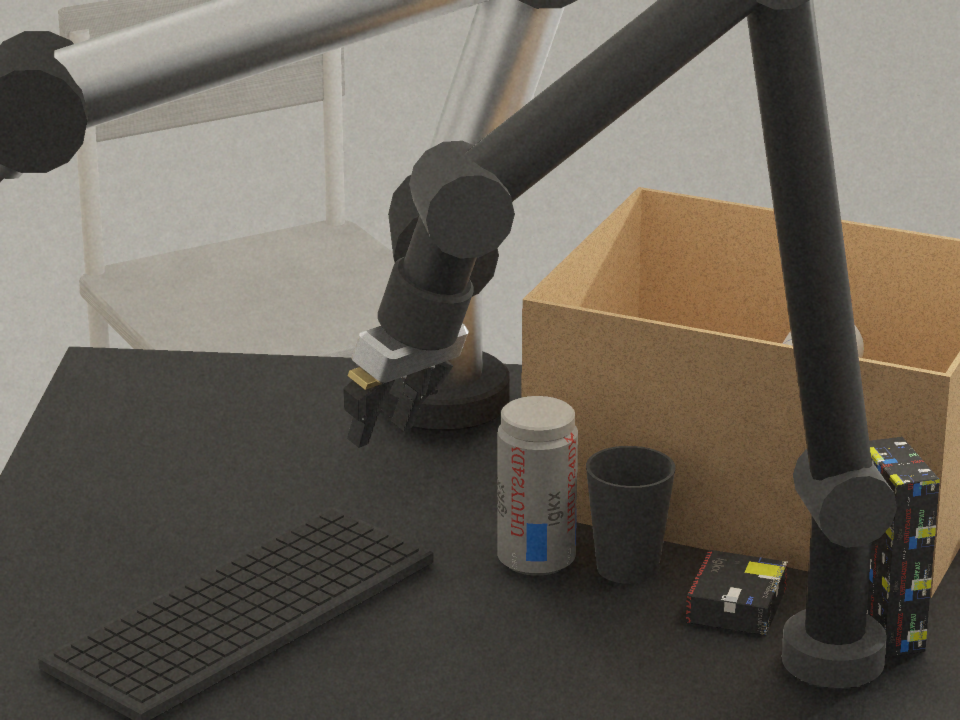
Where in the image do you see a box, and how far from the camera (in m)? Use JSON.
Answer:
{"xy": [904, 548], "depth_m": 2.283}

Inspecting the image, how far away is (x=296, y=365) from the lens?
9.349 feet

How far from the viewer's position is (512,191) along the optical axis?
200.9 centimetres

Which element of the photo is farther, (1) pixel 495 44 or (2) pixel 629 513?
(1) pixel 495 44

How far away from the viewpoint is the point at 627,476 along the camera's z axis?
2.463 m

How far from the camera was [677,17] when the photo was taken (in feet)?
6.567

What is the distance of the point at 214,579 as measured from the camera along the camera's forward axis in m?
2.414

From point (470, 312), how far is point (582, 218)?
2.533 meters

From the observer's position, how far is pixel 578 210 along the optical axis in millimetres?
5245

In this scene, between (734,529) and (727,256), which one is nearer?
(734,529)

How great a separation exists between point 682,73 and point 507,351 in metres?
1.481

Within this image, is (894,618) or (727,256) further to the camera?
(727,256)

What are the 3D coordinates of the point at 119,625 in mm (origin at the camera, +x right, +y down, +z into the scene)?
(-313, 230, 2343)

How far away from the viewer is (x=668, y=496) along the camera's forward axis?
241.4cm

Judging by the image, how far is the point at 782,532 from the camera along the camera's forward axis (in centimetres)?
245.5

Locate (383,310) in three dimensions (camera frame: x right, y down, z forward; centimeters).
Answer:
(-7.4, -3.8, 206.3)

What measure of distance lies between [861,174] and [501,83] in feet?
9.614

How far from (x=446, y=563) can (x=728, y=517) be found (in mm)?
262
